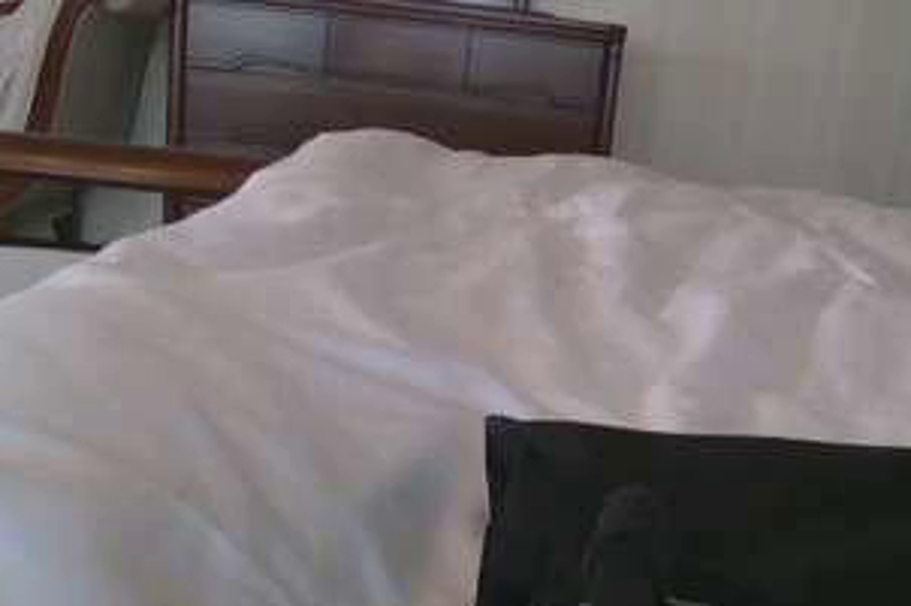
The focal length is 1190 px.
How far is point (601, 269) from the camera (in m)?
0.795
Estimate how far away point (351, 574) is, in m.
0.314
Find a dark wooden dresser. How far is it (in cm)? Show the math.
Position in the image: (276, 64)
Edge pixels: (173, 66), (615, 99)
Size in pixels = √((615 − 173)² + (99 − 66)²) = 443 px
Actual size ≈ 113.6 cm
Depth = focal length × actual size / size in pixels = 1190 × 113.6 / 443 = 305.2 cm
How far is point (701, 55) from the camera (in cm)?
361.8
